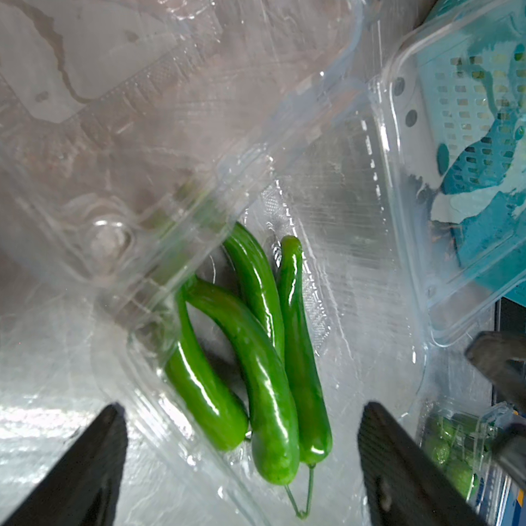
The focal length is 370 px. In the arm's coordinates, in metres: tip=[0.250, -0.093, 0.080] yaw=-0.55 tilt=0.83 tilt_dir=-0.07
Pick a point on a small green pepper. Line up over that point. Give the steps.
Small green pepper: at (274, 413)
Where the gripper would land: (127, 339)
Offset right in the image ≈ 0.049 m
Offset up in the image ≈ -0.037 m
Image right, in the arm's axes = (cos(yaw), sin(yaw)) = (cos(-0.55), sin(-0.55)) = (0.853, -0.523)
Image up, in the arm's axes = (-sin(yaw), cos(yaw)) = (0.523, 0.853)
Move = offset right * image right + offset up * image up = 0.049 * (0.853, -0.523) + (-0.037) * (0.523, 0.853) = (0.022, -0.057) m
Goal = tip + move = (0.250, -0.093) + (0.022, -0.057) = (0.272, -0.150) m
Distance to move = sqrt(0.022^2 + (-0.057)^2) = 0.061 m
Lined up to begin with (within 0.02 m)? 0.061 >= 0.02, so no
